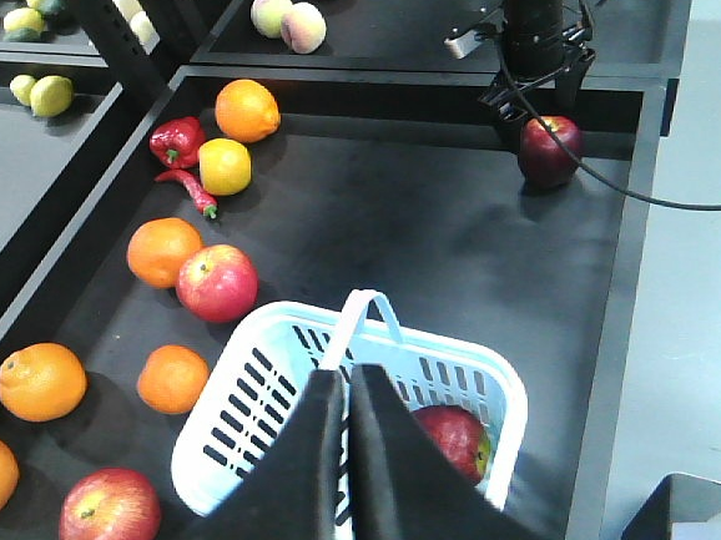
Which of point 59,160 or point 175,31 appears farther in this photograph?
point 175,31

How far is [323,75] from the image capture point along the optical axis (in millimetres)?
903

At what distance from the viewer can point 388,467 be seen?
81 millimetres

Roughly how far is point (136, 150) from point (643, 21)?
772 millimetres

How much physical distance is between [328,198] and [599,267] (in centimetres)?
36.5

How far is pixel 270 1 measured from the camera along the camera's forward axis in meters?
1.086

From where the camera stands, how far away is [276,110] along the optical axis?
0.946 metres

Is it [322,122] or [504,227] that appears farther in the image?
[322,122]

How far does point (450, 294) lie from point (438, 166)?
0.674 feet

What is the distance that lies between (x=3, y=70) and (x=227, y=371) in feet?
3.236

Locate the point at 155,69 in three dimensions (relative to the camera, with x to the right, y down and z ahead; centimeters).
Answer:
(-33.3, -32.6, 99.0)

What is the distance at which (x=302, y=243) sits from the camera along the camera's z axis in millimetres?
830

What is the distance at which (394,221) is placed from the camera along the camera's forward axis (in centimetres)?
80.6

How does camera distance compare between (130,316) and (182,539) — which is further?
(130,316)

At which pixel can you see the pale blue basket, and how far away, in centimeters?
[240, 413], 58.6 centimeters

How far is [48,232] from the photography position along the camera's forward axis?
942mm

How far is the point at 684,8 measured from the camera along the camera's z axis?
2.650ft

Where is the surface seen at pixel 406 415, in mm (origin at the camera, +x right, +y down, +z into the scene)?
(7, 23, 96)
